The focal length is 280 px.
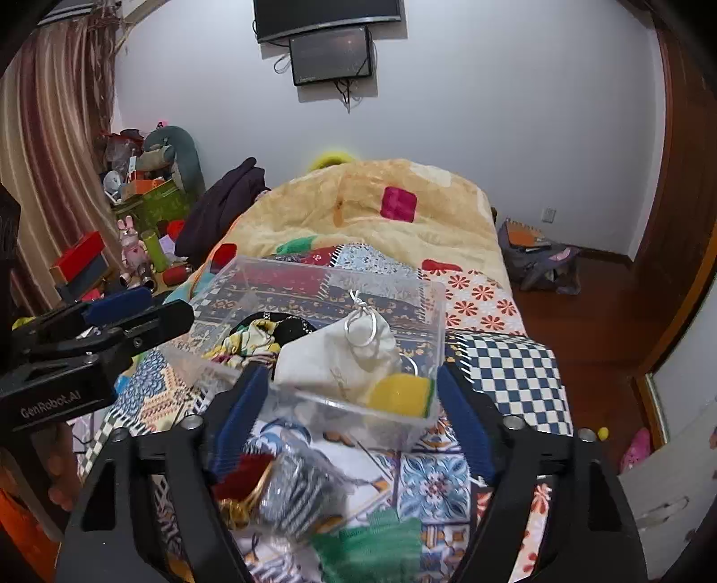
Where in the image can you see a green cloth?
(372, 542)

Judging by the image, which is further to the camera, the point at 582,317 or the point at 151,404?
the point at 582,317

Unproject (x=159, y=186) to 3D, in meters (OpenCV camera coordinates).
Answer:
(-1.138, -0.662, 1.263)

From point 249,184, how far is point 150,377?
756 millimetres

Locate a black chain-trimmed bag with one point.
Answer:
[287, 325]

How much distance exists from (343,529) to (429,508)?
73 mm

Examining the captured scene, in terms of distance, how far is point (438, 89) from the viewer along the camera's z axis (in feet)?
3.371

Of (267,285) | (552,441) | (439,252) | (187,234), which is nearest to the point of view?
(552,441)

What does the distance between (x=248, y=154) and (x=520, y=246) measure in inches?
62.12

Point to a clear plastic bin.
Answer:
(430,314)

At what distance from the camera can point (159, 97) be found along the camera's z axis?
1.158 metres

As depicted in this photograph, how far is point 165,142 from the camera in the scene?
4.130ft

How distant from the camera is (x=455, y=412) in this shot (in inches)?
3.60

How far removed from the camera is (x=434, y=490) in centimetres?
18.5

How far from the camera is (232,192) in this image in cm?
81.3

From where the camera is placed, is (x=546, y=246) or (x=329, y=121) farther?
(x=329, y=121)

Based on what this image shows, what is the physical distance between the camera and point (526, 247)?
43.83 inches

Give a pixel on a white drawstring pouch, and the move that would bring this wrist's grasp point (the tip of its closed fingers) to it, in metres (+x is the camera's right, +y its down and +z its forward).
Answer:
(331, 358), offset (-0.015, 0.009, 0.073)

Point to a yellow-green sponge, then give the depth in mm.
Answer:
(401, 394), 178 mm

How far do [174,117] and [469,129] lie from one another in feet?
5.947

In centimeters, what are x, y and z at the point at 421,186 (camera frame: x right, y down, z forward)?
(17.9, -28.4, 65.2)

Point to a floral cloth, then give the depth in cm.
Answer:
(244,343), 24.9 cm

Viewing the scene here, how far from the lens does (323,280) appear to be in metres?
0.321
